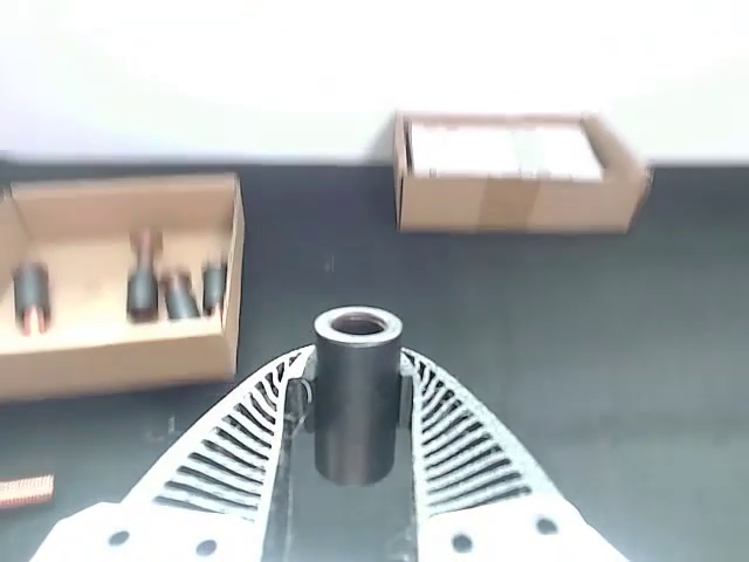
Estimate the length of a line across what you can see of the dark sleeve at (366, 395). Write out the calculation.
Physical span ≈ 2.0 cm
Endpoints: (314, 395), (399, 396)
Span in pixels = √((399 - 314)² + (396 - 395)²) = 85 px
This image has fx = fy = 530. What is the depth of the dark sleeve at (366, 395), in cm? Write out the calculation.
Distance = focal length × physical span / span in pixels = 530 × 2.0 / 85 = 12.5 cm
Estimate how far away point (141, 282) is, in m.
0.333
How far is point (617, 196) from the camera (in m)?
0.407
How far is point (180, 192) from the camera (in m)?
0.380
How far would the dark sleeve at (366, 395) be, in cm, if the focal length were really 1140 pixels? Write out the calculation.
Distance = focal length × physical span / span in pixels = 1140 × 2.0 / 85 = 26.8 cm
